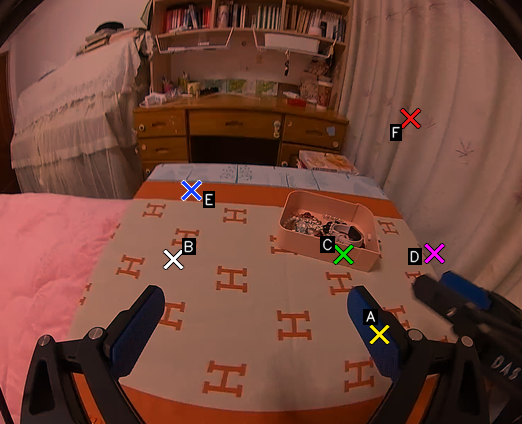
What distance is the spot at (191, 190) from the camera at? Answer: about 48.6 cm
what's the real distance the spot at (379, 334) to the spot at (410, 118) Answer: about 72.5 cm
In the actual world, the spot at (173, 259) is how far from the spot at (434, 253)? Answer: about 65.2 cm
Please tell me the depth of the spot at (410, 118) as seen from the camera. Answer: about 53.1 cm
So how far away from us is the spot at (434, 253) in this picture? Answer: about 46.4 cm
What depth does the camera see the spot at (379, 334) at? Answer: about 7.0 cm
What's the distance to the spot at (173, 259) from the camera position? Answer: about 32.9 cm
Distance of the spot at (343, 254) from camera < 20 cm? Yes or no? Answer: no
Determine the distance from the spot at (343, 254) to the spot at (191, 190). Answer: about 35.5 cm
